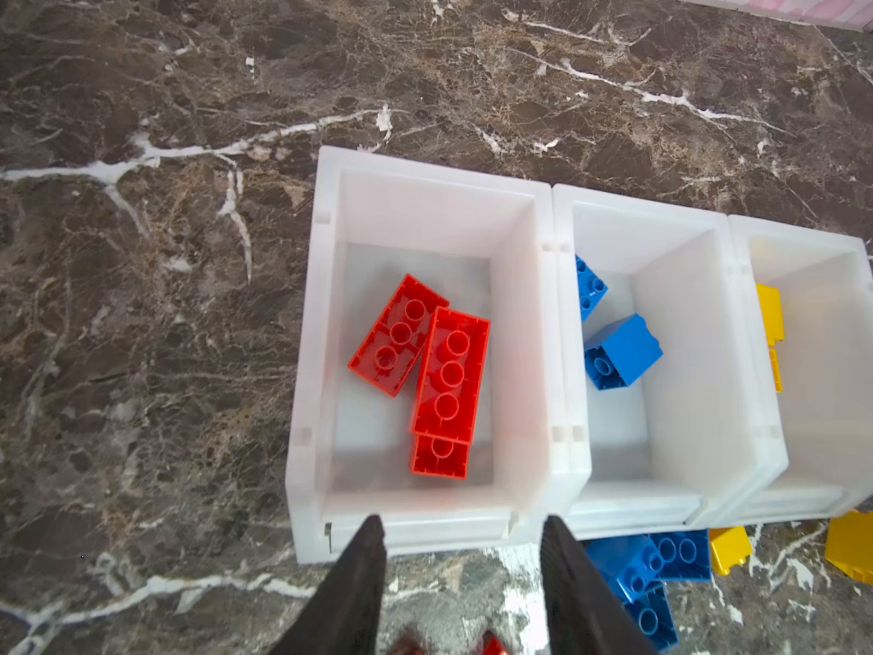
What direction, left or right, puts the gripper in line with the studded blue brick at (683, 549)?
right
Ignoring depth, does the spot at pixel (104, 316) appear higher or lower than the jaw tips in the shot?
higher
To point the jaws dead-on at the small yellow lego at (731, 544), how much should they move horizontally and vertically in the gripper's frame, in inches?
right by 7.4 in and down by 5.9 in
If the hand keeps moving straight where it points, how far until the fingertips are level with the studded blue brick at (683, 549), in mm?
approx. 92 mm
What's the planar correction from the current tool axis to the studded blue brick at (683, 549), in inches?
right by 5.8 in and down by 5.6 in
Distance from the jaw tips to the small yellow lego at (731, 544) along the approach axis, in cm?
approx. 10.0 cm
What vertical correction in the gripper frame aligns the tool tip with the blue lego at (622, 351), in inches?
down by 1.4 in
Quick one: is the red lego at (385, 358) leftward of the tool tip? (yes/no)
yes
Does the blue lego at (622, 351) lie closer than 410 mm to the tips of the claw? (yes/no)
yes
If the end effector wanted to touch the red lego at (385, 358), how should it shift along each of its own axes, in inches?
left by 1.7 in, down by 1.0 in and forward by 5.0 in
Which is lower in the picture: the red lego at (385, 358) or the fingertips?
the fingertips
